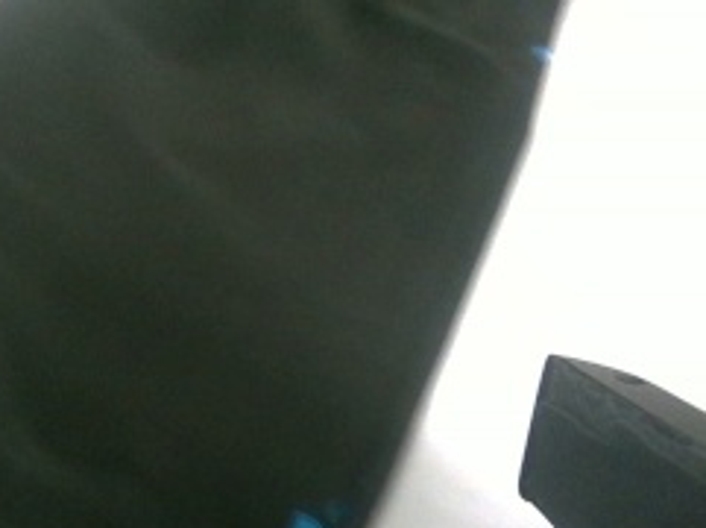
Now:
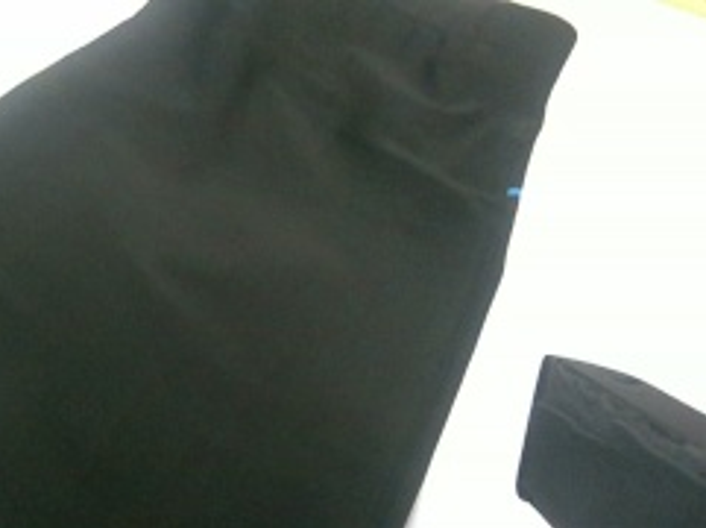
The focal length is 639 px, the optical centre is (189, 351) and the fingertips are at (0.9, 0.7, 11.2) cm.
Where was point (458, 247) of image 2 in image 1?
[481, 111]
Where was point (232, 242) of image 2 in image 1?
[244, 120]
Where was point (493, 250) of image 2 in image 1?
[519, 112]
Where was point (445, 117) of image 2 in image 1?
out of view
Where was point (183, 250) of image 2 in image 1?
[194, 133]
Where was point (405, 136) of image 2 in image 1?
[424, 2]
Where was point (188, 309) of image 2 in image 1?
[202, 190]
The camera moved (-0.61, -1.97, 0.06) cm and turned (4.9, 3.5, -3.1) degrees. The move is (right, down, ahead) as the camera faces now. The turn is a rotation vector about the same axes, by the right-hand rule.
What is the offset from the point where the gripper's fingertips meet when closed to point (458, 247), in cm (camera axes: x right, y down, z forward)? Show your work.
In image 1: (481, 111)
Lens distortion: small
Without the rotation = (481, 111) rotated by (-4.9, -3.5, 3.1) degrees = (438, 191)
Shift in y = 191 − 247 = -56 px
Pixels from centre = 191 − 351 = -160 px
Depth = (focal length × move down − pixels from centre × move ahead) / shift = (639 × (-1.97) − (-160) × 0.06) / (-56) = (-1258.83 − (-9.6)) / (-56) = -1249.23 / (-56) = 22.3 cm
Right of the camera = (x − centre x) × depth / focal length = (458 − 189) × 22.3 / 639 = 9.4 cm
Down from the camera = (y − centre y) × depth / focal length = (247 − 351) × 22.3 / 639 = -3.6 cm
Offset = (right, down, depth) − fingertips = (9.4, -3.6, 22.3) − (0.9, 0.7, 11.2) = (8.5, -4.3, 11.1) cm
Between the fingers? no
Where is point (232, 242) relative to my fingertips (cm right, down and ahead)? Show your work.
In image 1: (244, 120)
Lens distortion: small
Without the rotation = (244, 120) rotated by (-4.9, -3.5, 3.1) degrees = (214, 183)
Shift in y = 183 − 242 = -59 px
Pixels from centre = 183 − 351 = -168 px
Depth = (focal length × move down − pixels from centre × move ahead) / shift = (639 × (-1.97) − (-168) × 0.06) / (-59) = (-1258.83 − (-10.08)) / (-59) = -1248.75 / (-59) = 21.2 cm
Right of the camera = (x − centre x) × depth / focal length = (232 − 189) × 21.2 / 639 = 1.4 cm
Down from the camera = (y − centre y) × depth / focal length = (242 − 351) × 21.2 / 639 = -3.6 cm
Offset = (right, down, depth) − fingertips = (1.4, -3.6, 21.2) − (0.9, 0.7, 11.2) = (0.5, -4.3, 10.0) cm
Between the fingers? no
